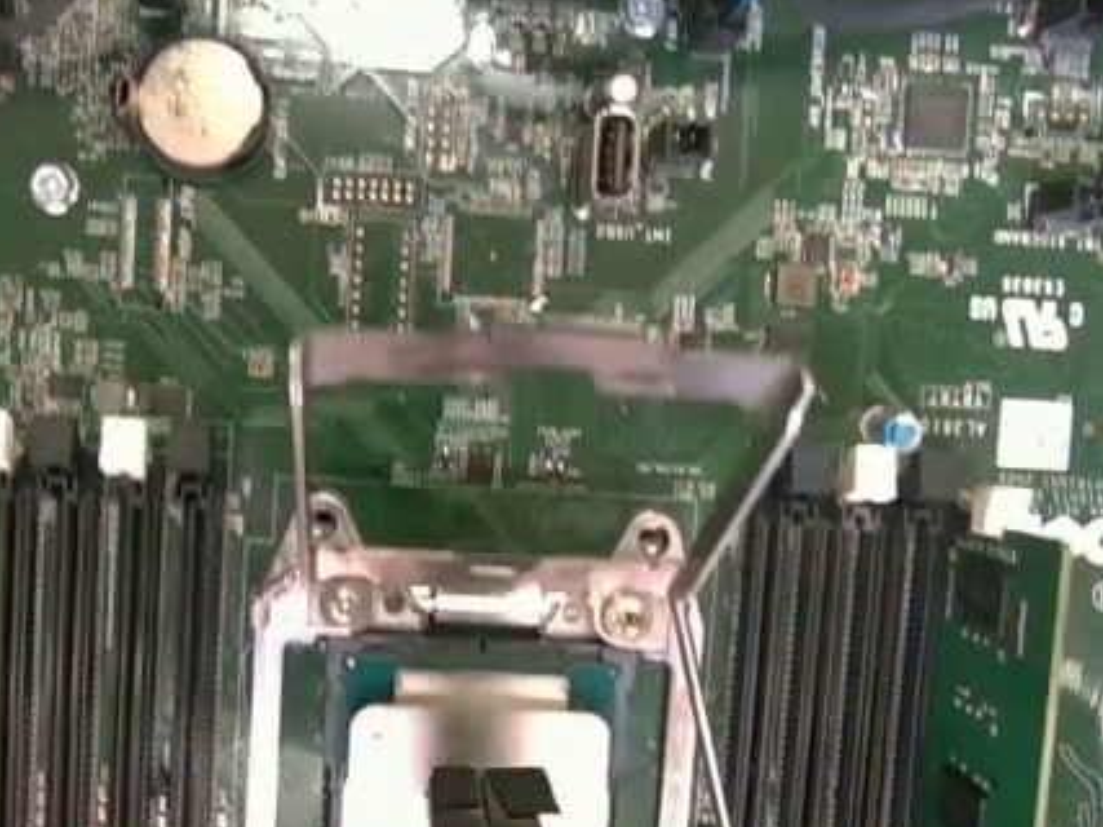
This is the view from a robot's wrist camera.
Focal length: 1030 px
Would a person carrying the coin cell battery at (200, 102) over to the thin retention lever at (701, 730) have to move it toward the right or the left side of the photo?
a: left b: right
b
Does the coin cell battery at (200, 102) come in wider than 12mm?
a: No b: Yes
b
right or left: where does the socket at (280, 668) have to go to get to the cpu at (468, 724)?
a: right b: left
a
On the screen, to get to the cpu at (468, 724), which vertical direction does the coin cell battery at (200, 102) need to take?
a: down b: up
a
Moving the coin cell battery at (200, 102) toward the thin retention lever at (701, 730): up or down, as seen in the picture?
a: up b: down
b
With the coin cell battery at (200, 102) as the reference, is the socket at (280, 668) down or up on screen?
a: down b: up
a
